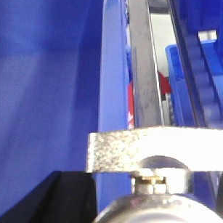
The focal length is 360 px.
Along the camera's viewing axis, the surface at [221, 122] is 45.9 cm out.
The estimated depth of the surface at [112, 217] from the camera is 9.3 cm.
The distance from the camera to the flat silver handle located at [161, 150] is 11.1 cm.
